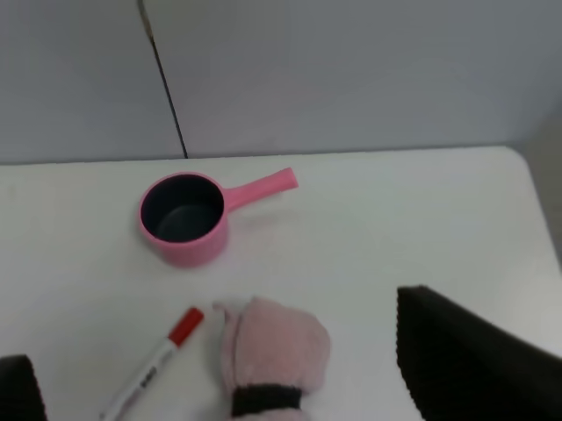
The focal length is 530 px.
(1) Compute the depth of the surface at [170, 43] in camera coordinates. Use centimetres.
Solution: Approx. 47.1 centimetres.
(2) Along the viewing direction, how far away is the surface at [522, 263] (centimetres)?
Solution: Approx. 53.7 centimetres.
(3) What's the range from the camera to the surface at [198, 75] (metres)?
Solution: Approx. 0.509 metres.
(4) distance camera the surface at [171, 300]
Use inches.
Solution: Approx. 20.3 inches.
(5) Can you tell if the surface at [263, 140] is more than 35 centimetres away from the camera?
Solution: Yes.
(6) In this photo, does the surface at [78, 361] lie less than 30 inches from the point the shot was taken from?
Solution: Yes.
